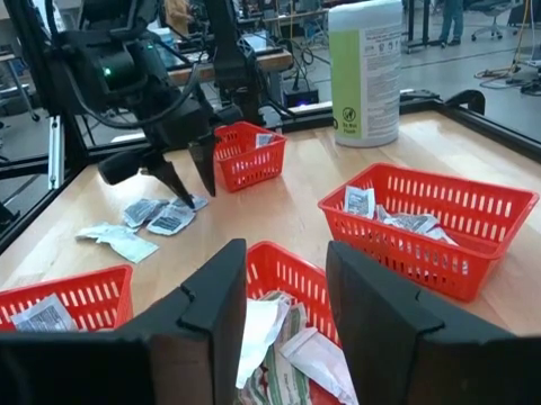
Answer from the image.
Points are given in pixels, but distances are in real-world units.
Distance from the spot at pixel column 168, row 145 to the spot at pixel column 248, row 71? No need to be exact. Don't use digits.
thirty-two centimetres
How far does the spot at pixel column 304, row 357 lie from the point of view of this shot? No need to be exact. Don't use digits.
twenty-six centimetres
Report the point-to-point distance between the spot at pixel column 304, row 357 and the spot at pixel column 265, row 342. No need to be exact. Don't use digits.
four centimetres
